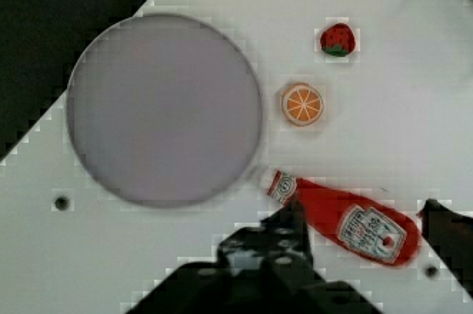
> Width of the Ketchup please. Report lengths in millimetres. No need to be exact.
60
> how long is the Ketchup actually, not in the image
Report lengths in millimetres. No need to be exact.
208
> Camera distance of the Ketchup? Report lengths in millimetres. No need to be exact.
530
